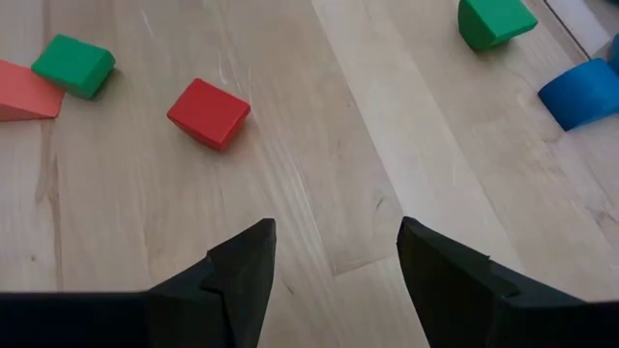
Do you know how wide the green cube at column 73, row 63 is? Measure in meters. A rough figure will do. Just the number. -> 0.04
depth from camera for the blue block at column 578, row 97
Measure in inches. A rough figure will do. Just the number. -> 7
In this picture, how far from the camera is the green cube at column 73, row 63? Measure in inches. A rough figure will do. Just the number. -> 8
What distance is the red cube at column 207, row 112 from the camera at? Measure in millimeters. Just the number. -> 176
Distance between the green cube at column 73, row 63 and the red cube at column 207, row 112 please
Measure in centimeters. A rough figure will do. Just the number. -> 10
